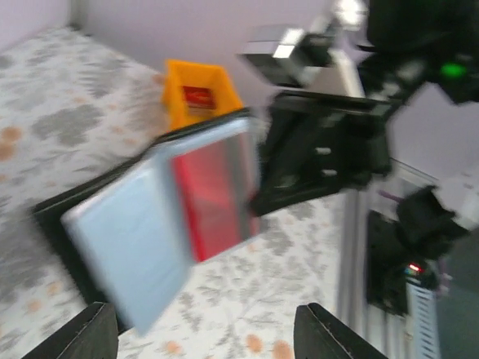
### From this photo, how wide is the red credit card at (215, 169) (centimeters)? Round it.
approx. 6 centimeters

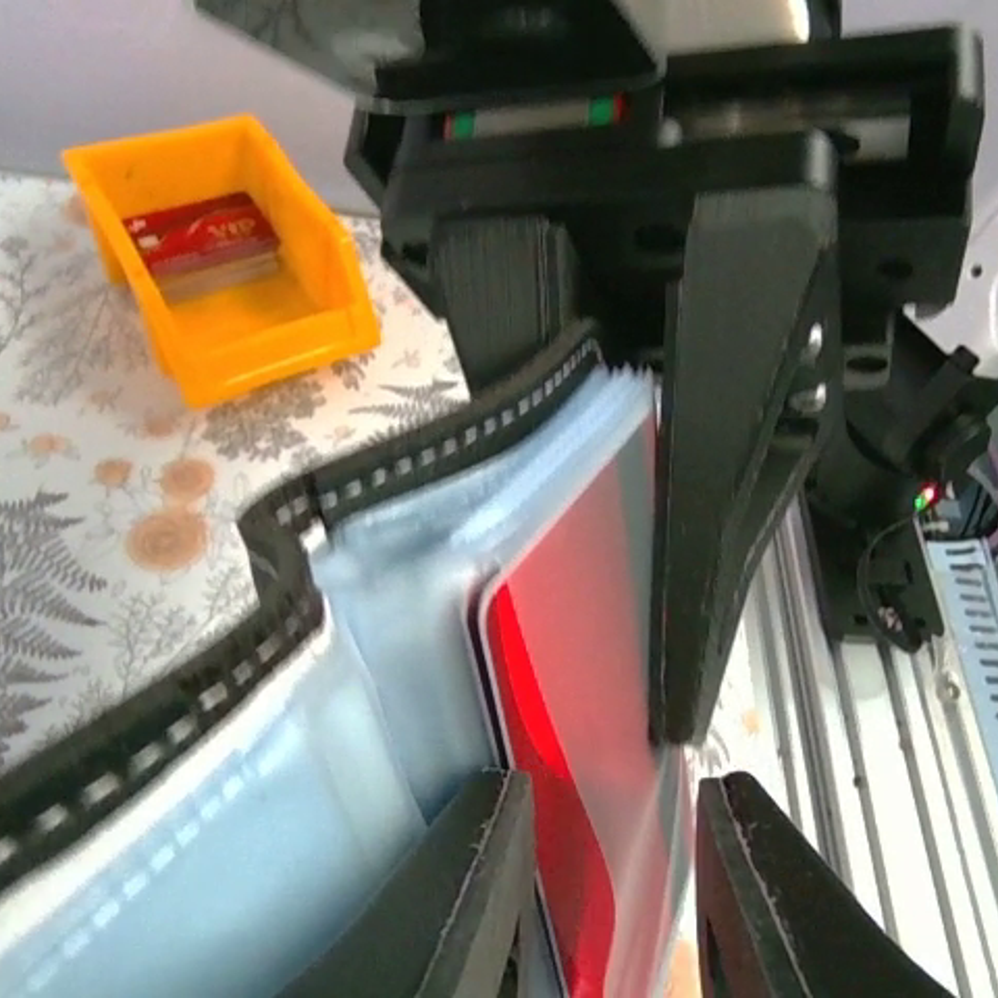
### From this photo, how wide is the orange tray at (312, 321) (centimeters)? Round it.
approx. 12 centimeters

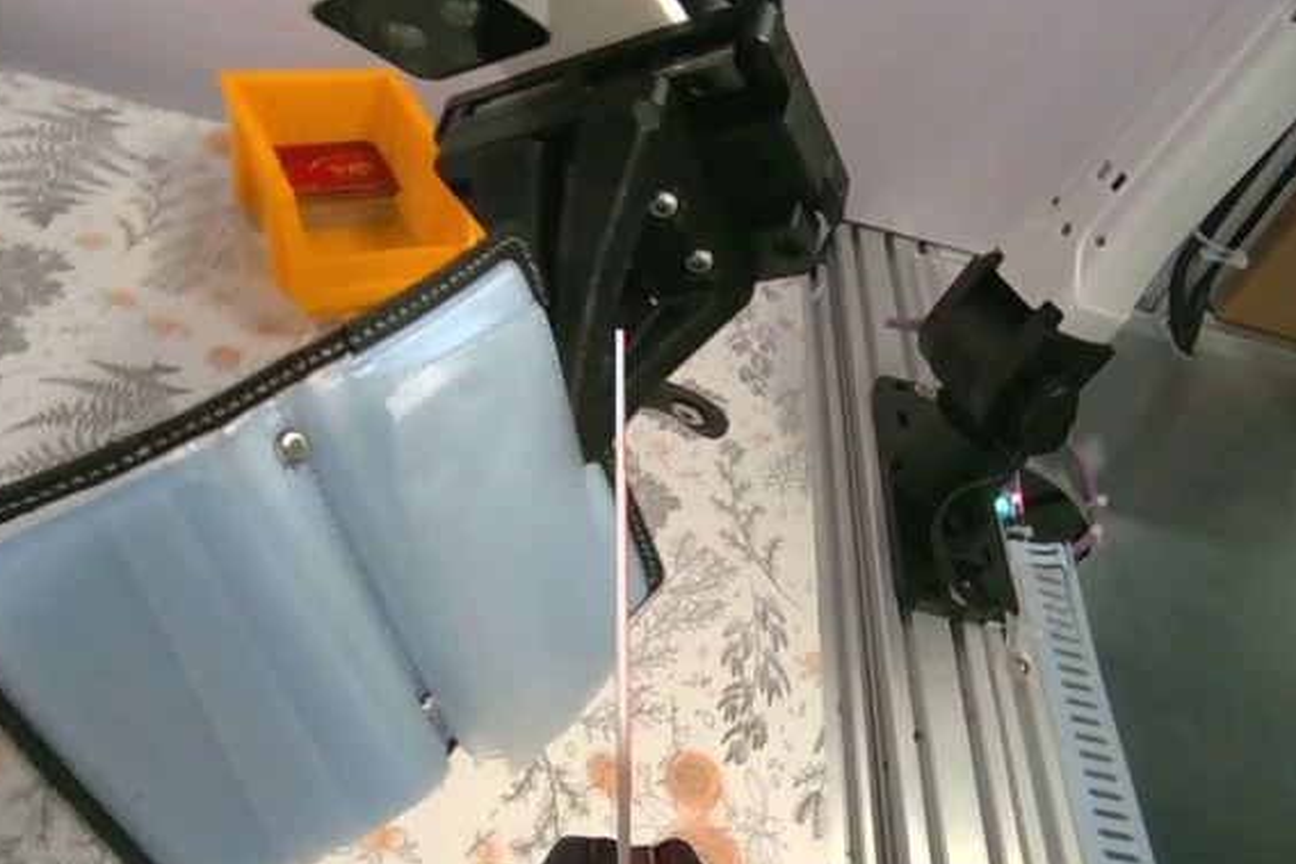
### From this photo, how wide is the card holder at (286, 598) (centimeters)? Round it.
approx. 13 centimeters

